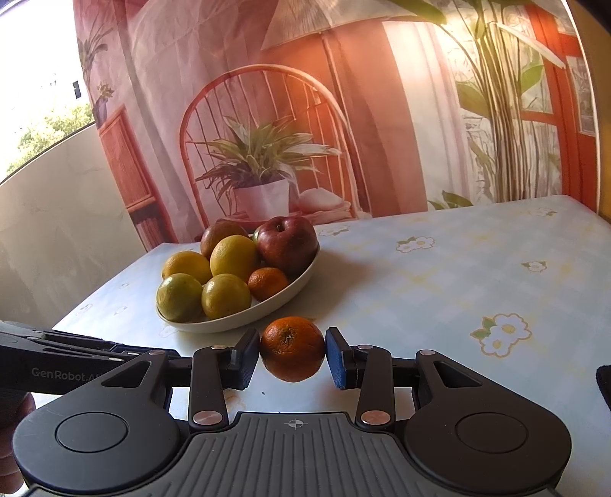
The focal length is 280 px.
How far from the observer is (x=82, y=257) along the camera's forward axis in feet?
3.05

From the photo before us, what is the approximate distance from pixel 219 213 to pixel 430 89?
0.55 m

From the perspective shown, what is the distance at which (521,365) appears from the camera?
12.5 centimetres

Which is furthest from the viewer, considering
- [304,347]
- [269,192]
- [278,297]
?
[269,192]

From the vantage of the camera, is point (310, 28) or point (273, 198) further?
point (273, 198)

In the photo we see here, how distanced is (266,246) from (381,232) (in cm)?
16.4

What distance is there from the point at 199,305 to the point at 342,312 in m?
0.13

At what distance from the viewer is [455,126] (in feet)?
1.27

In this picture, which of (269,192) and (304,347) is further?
(269,192)

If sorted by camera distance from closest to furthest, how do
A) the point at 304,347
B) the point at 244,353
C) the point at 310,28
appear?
the point at 244,353
the point at 304,347
the point at 310,28

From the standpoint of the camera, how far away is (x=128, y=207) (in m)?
0.81

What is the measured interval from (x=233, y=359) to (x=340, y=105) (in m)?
0.48

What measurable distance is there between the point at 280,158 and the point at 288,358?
494mm

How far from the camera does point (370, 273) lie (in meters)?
0.28

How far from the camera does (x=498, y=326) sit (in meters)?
0.16

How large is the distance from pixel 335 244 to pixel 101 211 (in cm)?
99.9

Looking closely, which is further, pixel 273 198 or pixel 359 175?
pixel 273 198

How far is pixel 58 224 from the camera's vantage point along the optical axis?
2.771ft

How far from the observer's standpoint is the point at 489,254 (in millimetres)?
237

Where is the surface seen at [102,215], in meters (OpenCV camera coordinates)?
(-0.748, -0.203, 0.937)

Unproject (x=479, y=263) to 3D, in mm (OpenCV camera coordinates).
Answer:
(180, -3, 231)

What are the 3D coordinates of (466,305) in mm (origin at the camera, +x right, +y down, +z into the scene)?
(137, 31, 192)

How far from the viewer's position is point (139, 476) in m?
0.04
